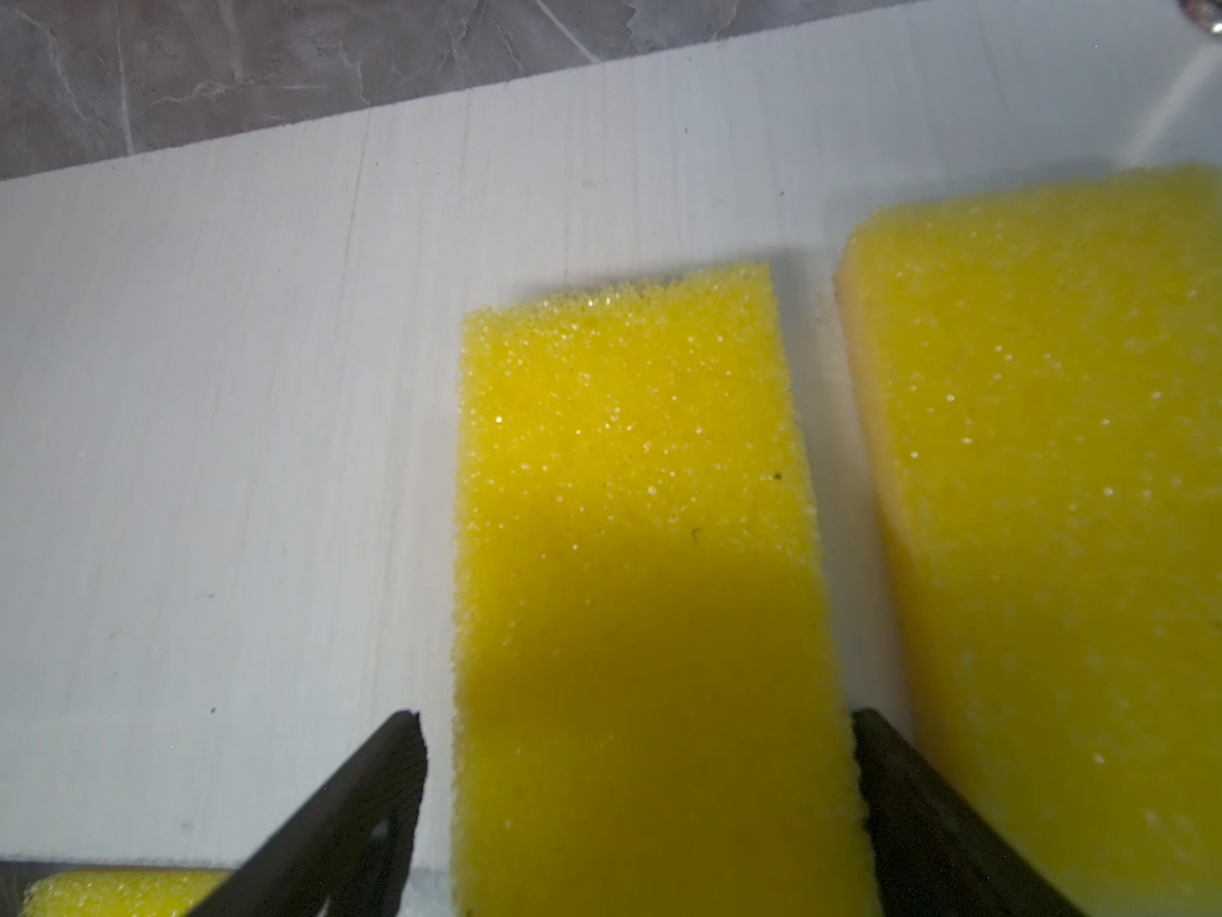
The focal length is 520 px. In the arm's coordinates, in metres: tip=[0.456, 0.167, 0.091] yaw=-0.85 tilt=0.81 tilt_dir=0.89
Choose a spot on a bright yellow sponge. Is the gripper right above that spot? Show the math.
Bright yellow sponge: pixel (655, 772)
Where the gripper would land: (635, 737)
Error right in the picture ~ 0.005 m
Error up in the picture ~ -0.003 m
Picture right, in the arm's axes = (cos(yaw), sin(yaw)) = (cos(-0.85), sin(-0.85)) = (0.660, -0.751)
Picture up, in the arm's axes = (-sin(yaw), cos(yaw)) = (0.751, 0.660)
Move = error right * picture right + error up * picture up = 0.005 * (0.660, -0.751) + (-0.003) * (0.751, 0.660) = (0.001, -0.006) m
Goal = tip + move = (0.456, 0.167) + (0.001, -0.006) = (0.457, 0.161) m
Length of the move = sqrt(0.001**2 + (-0.006)**2) = 0.006 m
Lined up (within 0.02 m)? 0.006 < 0.02, so yes
